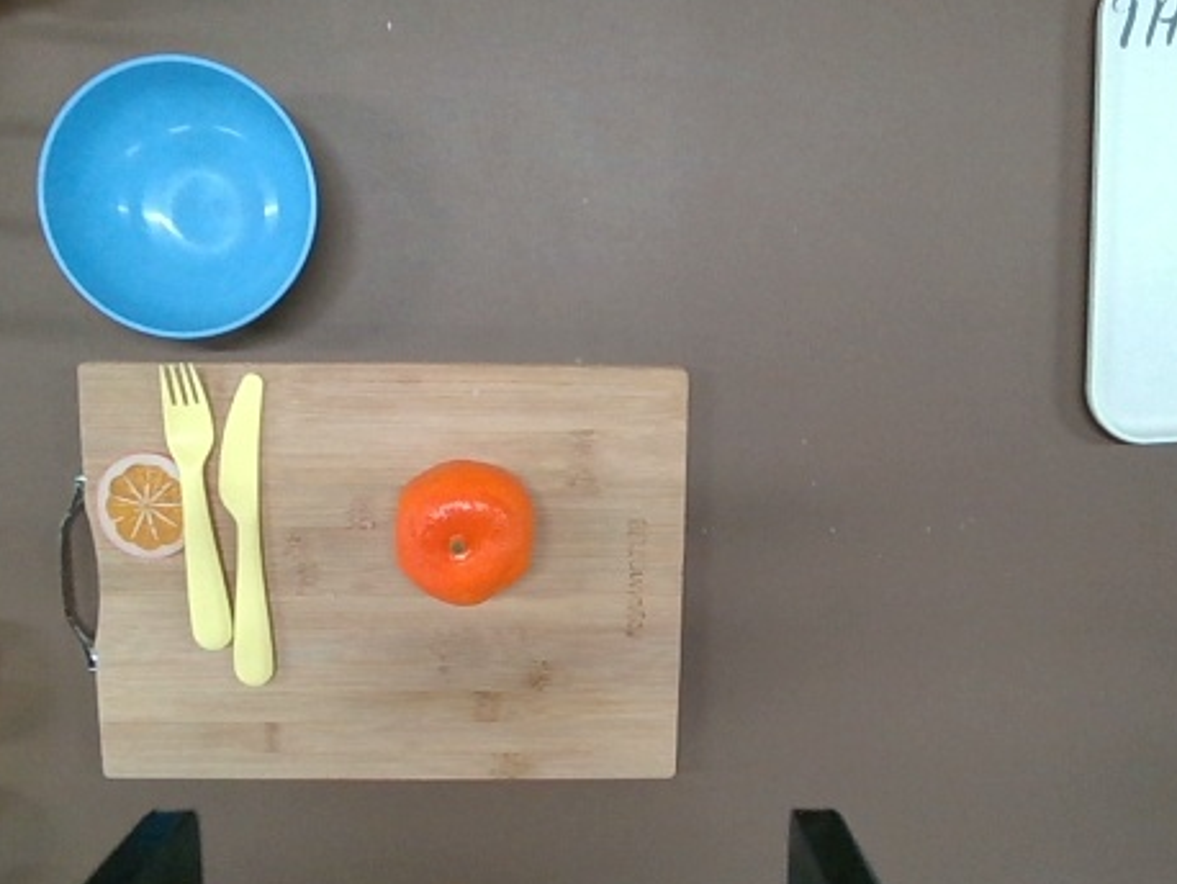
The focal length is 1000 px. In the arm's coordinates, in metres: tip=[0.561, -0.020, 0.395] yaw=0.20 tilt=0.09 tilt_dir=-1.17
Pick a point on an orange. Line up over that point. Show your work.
Orange: at (463, 528)
Going straight down, the gripper lands at: (528, 443)
Gap right in the picture ≈ -0.032 m
Gap up in the picture ≈ -0.032 m
Picture right, in the arm's axes = (cos(yaw), sin(yaw)) = (cos(0.20), sin(0.20)) = (0.980, 0.199)
Picture up, in the arm's axes = (-sin(yaw), cos(yaw)) = (-0.199, 0.980)
Move = gap right × picture right + gap up × picture up = -0.032 × (0.980, 0.199) + (-0.032) × (-0.199, 0.980) = (-0.025, -0.038) m
Goal = tip + move = (0.561, -0.020) + (-0.025, -0.038) = (0.536, -0.058) m
Distance to move = √((-0.025)² + (-0.038)²) = 0.045 m
Lined up already (within 0.02 m)? 0.045 ≥ 0.02, so no
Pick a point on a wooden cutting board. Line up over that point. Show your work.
Wooden cutting board: at (543, 682)
Going straight down, the gripper lands at: (528, 443)
Gap right in the picture ≈ 0.005 m
Gap up in the picture ≈ -0.137 m
Picture right, in the arm's axes = (cos(yaw), sin(yaw)) = (cos(0.20), sin(0.20)) = (0.980, 0.199)
Picture up, in the arm's axes = (-sin(yaw), cos(yaw)) = (-0.199, 0.980)
Move = gap right × picture right + gap up × picture up = 0.005 × (0.980, 0.199) + (-0.137) × (-0.199, 0.980) = (0.032, -0.133) m
Goal = tip + move = (0.561, -0.020) + (0.032, -0.133) = (0.593, -0.153) m
Distance to move = √(0.032² + (-0.133)²) = 0.137 m
Lined up already (within 0.02 m)? 0.137 ≥ 0.02, so no
